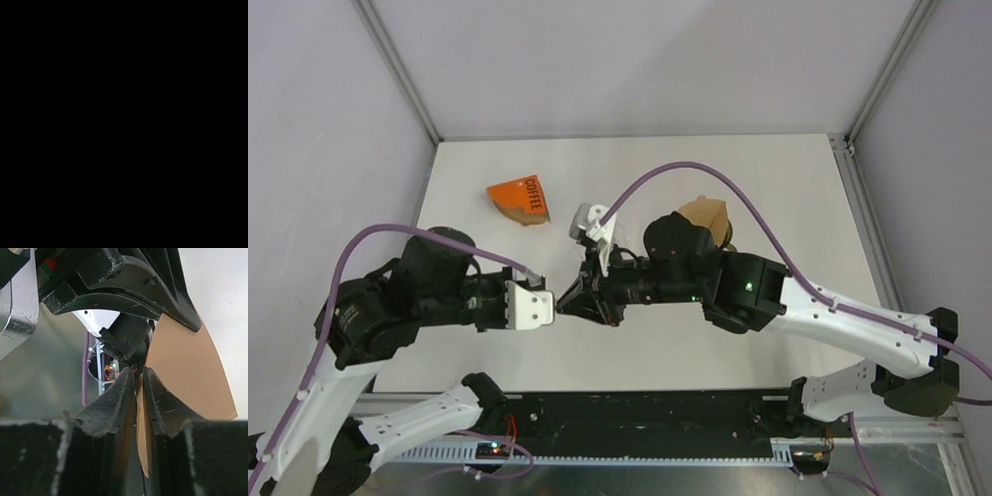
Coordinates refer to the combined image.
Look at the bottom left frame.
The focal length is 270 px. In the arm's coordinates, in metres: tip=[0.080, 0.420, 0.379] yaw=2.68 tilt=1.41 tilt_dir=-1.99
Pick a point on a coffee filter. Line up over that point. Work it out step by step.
Coffee filter: pixel (191, 365)
Going straight down, the gripper lands at: (194, 452)
Gap right in the picture ≈ 0.026 m
Gap up in the picture ≈ 0.023 m
Picture right, in the arm's axes = (cos(yaw), sin(yaw)) = (cos(2.68), sin(2.68)) = (-0.895, 0.445)
Picture up, in the arm's axes = (-sin(yaw), cos(yaw)) = (-0.445, -0.895)
Move = gap right × picture right + gap up × picture up = 0.026 × (-0.895, 0.445) + 0.023 × (-0.445, -0.895) = (-0.034, -0.009) m
Target = tip + move = (0.080, 0.420) + (-0.034, -0.009) = (0.046, 0.411) m
Length of the move = √((-0.034)² + (-0.009)²) = 0.035 m
Lined up to begin with (within 0.02 m)? 0.035 ≥ 0.02, so no
